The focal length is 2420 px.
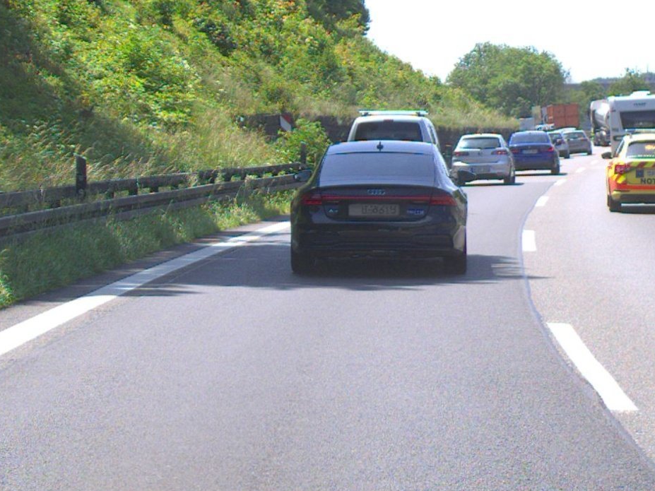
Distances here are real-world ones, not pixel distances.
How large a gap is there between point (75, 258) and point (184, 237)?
7.74m

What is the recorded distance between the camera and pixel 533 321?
19852 mm

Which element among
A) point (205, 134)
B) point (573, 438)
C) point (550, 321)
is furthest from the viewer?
point (205, 134)

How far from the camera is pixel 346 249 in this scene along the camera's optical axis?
24469mm

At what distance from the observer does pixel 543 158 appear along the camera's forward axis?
259ft

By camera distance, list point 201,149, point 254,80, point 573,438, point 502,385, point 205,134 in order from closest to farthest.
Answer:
point 573,438
point 502,385
point 201,149
point 205,134
point 254,80

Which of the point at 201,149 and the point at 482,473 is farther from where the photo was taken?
the point at 201,149

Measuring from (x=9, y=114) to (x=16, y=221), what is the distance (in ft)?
60.0

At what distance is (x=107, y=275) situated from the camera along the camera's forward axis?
25133mm

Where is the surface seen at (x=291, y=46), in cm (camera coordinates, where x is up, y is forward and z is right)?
(578, 7079, -106)

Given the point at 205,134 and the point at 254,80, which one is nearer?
the point at 205,134

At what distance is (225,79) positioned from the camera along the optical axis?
56.9 meters

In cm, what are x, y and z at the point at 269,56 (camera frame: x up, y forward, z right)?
(510, 6580, -157)

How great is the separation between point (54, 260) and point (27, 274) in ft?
3.58

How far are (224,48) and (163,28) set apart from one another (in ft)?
5.80

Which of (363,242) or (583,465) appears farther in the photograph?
(363,242)

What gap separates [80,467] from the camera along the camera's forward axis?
1107 cm

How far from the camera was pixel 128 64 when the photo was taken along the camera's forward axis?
51.1 metres

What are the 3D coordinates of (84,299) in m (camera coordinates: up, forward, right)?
(-0.49, 21.86, -2.20)

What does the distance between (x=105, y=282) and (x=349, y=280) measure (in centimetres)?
255

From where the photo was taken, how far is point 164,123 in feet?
160

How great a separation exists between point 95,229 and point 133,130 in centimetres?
2059

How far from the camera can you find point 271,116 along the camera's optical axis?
5553 centimetres
